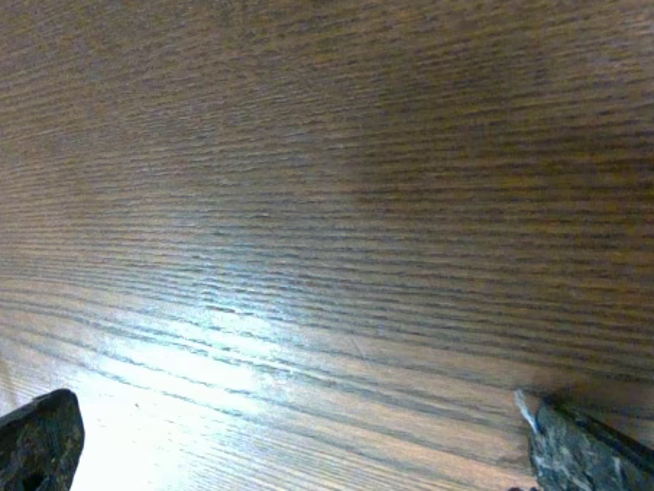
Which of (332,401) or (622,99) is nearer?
(622,99)

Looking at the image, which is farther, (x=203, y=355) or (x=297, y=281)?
(x=203, y=355)

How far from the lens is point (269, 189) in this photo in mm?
113

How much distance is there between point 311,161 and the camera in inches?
4.14

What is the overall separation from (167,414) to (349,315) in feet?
0.30

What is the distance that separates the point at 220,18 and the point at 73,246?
101mm

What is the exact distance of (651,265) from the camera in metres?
0.08

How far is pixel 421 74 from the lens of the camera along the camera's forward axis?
8.9 centimetres

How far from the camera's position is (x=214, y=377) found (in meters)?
0.14

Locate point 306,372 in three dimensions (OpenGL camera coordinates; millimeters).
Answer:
(-6, -34, -126)

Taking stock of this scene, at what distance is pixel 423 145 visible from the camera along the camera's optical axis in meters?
0.09

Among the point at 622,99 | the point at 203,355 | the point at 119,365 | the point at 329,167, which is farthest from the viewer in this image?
the point at 119,365

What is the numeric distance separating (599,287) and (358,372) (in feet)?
0.19

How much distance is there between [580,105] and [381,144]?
0.118ft

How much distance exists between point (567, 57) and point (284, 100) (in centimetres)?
5.6

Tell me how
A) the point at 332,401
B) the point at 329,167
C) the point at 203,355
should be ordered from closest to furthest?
1. the point at 329,167
2. the point at 332,401
3. the point at 203,355

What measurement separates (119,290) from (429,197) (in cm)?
11.2

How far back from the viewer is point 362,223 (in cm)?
10.4

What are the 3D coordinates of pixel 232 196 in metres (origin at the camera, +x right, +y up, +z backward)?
(-0.024, 0.013, -0.120)

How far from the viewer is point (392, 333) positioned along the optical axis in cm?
10.9

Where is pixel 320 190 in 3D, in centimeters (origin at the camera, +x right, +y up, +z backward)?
(-0.2, 1.2, -10.7)

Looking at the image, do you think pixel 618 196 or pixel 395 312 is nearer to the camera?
pixel 618 196

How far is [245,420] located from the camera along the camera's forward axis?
14.4cm
